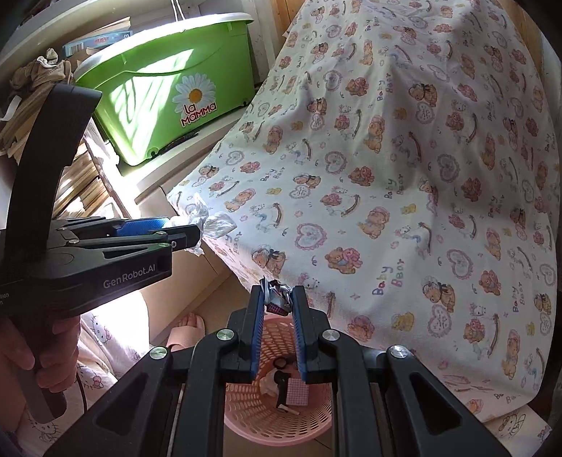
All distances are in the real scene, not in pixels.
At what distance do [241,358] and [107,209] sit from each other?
0.416 metres

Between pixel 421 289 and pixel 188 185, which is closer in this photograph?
pixel 421 289

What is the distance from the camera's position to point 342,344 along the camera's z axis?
0.240 ft

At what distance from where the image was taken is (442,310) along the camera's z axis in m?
0.141

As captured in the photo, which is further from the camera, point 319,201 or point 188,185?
point 188,185

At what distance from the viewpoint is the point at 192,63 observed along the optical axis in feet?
1.168

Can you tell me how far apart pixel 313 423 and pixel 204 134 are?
634 millimetres

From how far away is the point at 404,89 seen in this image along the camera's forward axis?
206 mm

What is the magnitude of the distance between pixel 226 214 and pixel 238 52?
46.1 cm

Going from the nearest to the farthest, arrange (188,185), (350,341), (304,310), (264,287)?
(350,341) → (304,310) → (264,287) → (188,185)

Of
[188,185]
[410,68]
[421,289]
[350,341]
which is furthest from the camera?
[188,185]

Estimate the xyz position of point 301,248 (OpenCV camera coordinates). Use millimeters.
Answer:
(20, 19, 216)

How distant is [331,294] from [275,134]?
26.5 centimetres

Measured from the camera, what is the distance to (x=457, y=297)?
146 millimetres

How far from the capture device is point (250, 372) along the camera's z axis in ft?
0.211

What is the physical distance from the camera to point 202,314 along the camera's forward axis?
63.4 centimetres

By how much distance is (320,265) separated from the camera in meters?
0.200

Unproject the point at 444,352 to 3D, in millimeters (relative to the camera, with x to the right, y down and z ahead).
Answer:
(131, 97, 119)

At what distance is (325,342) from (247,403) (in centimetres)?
44.0

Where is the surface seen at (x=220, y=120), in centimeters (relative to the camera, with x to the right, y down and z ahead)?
(-15.2, -27.3, 49.8)

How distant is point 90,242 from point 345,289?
0.189 meters

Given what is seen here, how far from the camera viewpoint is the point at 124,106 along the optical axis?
30.3cm

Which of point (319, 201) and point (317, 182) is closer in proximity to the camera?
point (319, 201)
